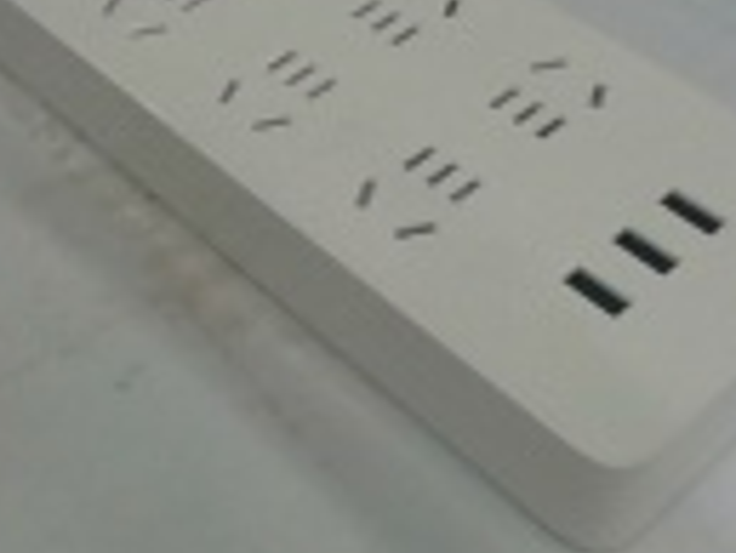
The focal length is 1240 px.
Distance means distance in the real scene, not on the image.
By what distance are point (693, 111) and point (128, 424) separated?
131mm

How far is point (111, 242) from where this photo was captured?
27.6 cm

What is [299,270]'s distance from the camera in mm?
248

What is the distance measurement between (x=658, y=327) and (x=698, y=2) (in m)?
0.14

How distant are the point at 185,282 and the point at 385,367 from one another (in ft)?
0.17

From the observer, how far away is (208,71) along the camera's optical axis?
0.27 m

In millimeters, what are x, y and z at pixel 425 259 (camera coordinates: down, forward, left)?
(-3, 233, -10)

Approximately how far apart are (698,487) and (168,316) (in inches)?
4.43

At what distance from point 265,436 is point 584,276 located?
0.07m

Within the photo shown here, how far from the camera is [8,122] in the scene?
0.30 m

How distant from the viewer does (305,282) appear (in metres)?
0.25

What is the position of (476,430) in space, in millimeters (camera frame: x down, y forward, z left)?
(28, 228, -20)

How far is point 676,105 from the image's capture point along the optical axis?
0.851 ft

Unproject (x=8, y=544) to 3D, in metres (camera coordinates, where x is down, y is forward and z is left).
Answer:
(0.050, 0.228, 0.067)

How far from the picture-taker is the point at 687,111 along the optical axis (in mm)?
257

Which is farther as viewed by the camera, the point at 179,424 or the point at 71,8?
the point at 71,8

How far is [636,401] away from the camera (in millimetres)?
211

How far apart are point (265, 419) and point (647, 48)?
0.14 metres

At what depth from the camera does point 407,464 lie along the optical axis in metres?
0.24
